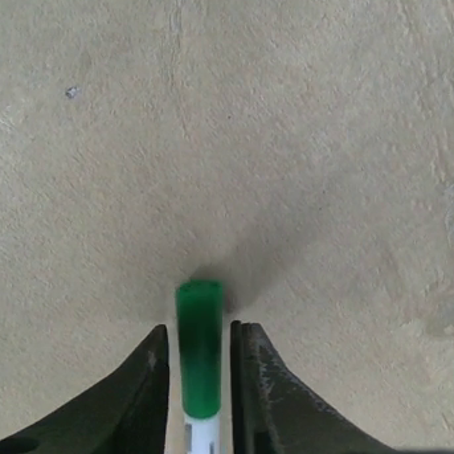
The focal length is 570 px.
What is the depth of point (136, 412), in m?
0.10
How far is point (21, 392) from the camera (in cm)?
16.2
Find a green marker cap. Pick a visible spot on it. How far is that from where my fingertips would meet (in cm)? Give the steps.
Where the fingertips would meet: pixel (211, 336), depth: about 14.8 cm
Green marker cap: pixel (199, 297), depth: about 14.9 cm
Forward = object depth - fingertip depth = 14.9 - 14.8 = 0.1 cm
Right of the fingertips: about -0.3 cm
Down from the fingertips: about -1.0 cm
Distance = sqrt(forward^2 + right^2 + down^2) = sqrt(0.1^2 + (-0.3)^2 + (-1.0)^2) = 1.0 cm
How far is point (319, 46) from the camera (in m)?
0.13
